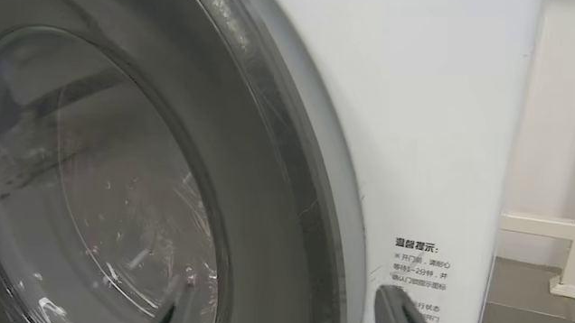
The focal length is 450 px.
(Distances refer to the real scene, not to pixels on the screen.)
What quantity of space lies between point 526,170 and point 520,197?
2.59 inches

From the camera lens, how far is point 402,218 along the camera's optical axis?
0.782 ft

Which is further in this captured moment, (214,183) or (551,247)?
(551,247)

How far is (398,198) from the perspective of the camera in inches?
9.37

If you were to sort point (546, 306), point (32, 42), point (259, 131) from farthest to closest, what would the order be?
point (546, 306) > point (32, 42) > point (259, 131)

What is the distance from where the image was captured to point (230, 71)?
0.692 feet

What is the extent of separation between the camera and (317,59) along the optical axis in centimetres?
24.1

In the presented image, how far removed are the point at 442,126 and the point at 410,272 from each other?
0.081 metres

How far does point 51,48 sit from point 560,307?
110.1 cm

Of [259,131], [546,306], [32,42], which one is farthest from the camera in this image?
[546,306]

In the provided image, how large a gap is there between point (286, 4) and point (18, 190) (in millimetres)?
329

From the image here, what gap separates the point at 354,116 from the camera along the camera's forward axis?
9.42 inches

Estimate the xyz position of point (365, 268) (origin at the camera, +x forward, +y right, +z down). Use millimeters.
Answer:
(253, 45, 62)

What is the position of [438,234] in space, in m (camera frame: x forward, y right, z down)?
(0.232, 0.078, 0.039)

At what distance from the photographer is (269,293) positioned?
9.31 inches

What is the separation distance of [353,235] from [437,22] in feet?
0.359

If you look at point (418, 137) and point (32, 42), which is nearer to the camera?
point (418, 137)

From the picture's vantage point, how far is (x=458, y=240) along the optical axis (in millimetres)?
228

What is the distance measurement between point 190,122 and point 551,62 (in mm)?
1007

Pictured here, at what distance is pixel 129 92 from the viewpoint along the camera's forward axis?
327 mm

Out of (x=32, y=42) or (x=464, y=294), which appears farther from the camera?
(x=32, y=42)

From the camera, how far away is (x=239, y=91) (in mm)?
211

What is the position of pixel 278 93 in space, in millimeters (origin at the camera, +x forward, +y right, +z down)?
(203, -5, -30)
